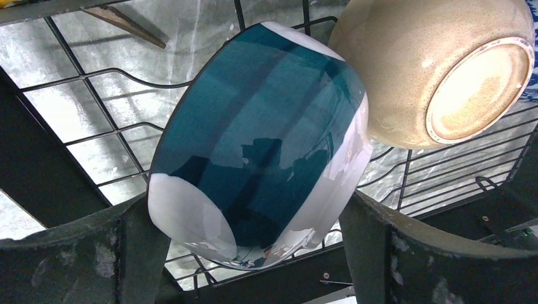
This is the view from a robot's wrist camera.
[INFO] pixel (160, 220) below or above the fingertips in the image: below
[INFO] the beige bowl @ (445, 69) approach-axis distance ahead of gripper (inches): 1
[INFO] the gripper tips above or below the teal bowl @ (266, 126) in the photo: below
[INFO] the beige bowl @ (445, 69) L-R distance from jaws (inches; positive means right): 3
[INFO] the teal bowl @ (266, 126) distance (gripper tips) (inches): 3
